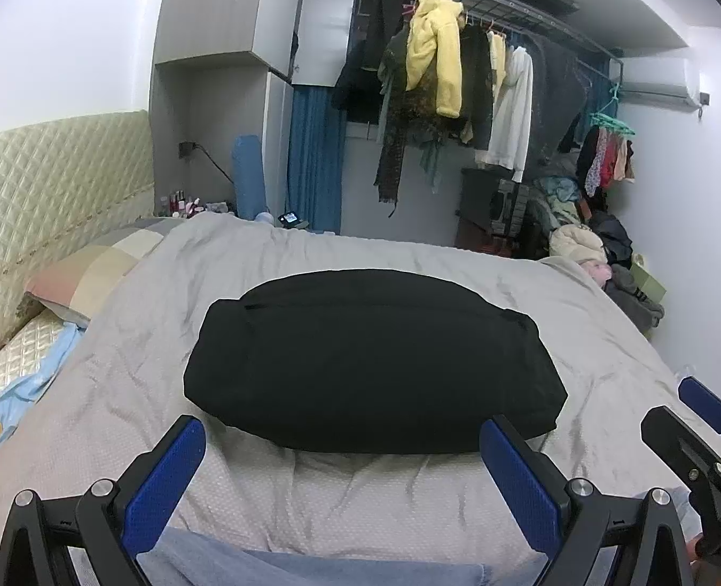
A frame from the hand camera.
**depth of the grey bed cover at pixel <146, 368>
In cm, please. Round it.**
47 centimeters.

**Tell me if the spot at pixel <283, 246> is farther away than the spot at pixel <239, 508>. Write 1 for yes and 0 for no.**
1

**Which is the closer of the two, the spot at pixel <244, 91> or the black garment at pixel <370, 360>?**
The black garment at pixel <370, 360>.

**How far away from the viewer does the spot at pixel <390, 297> sit, in cm? Round it.**
47 centimeters.

**Looking at this photo, what's the depth of the spot at pixel <418, 440>, in cm? Round it.**
36 centimeters.

**I'd like to know which is nearer the camera: the spot at pixel <115, 118> or the spot at pixel <88, 379>.**
The spot at pixel <88, 379>.

**Quick check: how far is the spot at pixel <244, 91> from the spot at pixel <239, 508>, in cm? Round it.**
172 centimeters.

**What is the true 3D distance from the black garment at pixel <370, 360> to the grey bed cover at pixel <146, 368>, in cm? Round it.**
40 centimeters.

